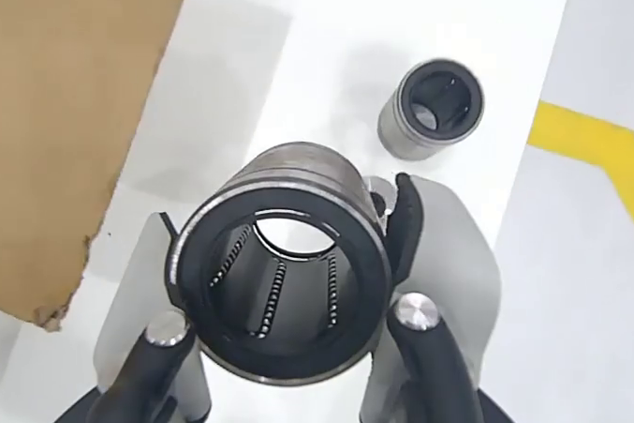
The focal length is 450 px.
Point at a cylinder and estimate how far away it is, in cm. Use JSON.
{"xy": [434, 104], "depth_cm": 31.3}
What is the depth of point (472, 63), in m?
0.327
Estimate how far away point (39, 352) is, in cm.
33.5
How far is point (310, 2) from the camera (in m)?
0.333
